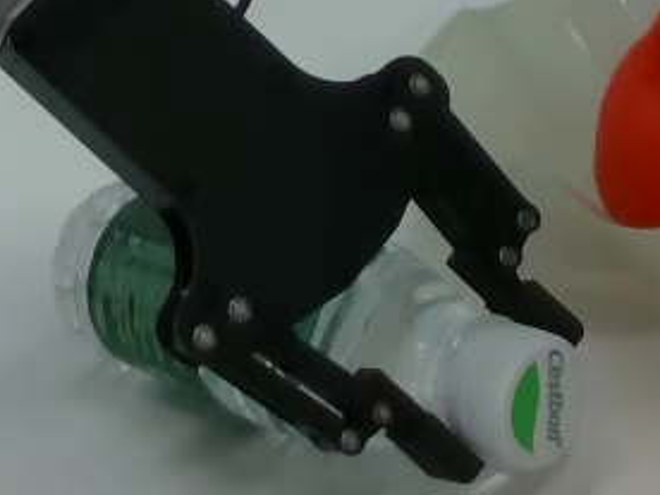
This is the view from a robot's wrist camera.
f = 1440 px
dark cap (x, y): No dark cap in this image
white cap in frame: Yes
